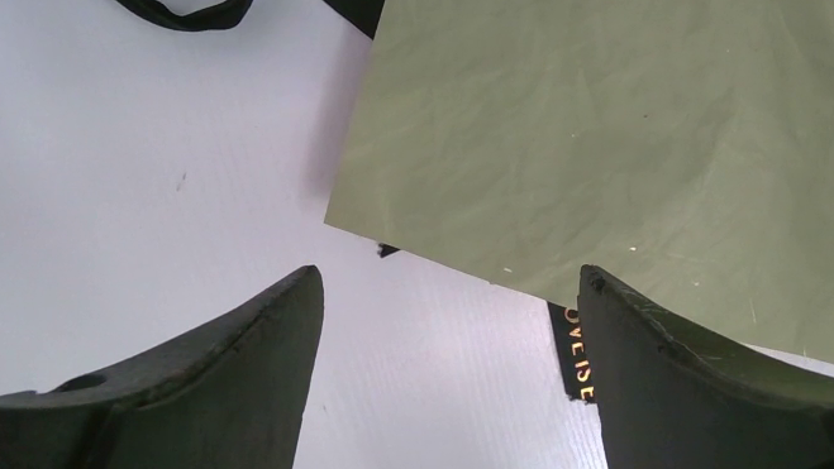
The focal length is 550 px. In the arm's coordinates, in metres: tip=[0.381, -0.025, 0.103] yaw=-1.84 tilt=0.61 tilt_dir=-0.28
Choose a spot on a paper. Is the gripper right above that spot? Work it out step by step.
Paper: at (673, 101)
Spot straight below the gripper: (449, 202)
Error right in the picture: about 0.091 m
Error up in the picture: about 0.041 m
Picture right, in the arm's axes = (cos(yaw), sin(yaw)) = (cos(-1.84), sin(-1.84)) = (-0.266, -0.964)
Picture up, in the arm's axes = (-sin(yaw), cos(yaw)) = (0.964, -0.266)
Move = error right * picture right + error up * picture up = 0.091 * (-0.266, -0.964) + 0.041 * (0.964, -0.266) = (0.015, -0.099) m
Target = tip + move = (0.381, -0.025) + (0.015, -0.099) = (0.396, -0.124) m
Length of the move = sqrt(0.015^2 + (-0.099)^2) = 0.100 m
Lined up (within 0.02 m)? 0.100 >= 0.02, so no
